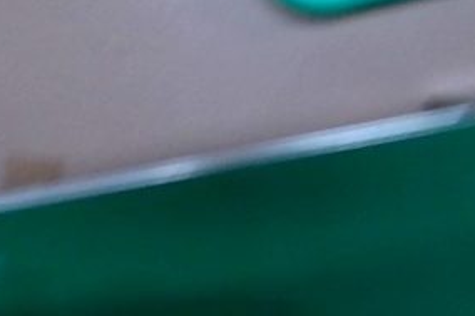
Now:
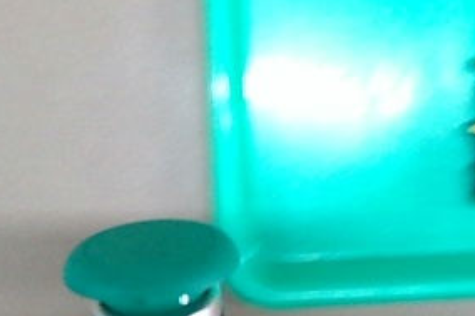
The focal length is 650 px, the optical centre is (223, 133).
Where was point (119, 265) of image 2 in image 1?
moved
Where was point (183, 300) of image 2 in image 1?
moved
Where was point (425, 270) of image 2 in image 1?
out of view
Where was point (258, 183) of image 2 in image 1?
out of view
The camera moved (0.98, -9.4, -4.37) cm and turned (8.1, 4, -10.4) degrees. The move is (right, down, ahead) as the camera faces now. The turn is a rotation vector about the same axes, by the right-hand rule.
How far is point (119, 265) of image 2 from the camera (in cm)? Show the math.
In image 1: it moved, so can't triangulate
Depth by eye ≈ 14.5 cm
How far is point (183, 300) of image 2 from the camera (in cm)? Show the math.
In image 1: it moved, so can't triangulate
Depth by eye ≈ 13.8 cm
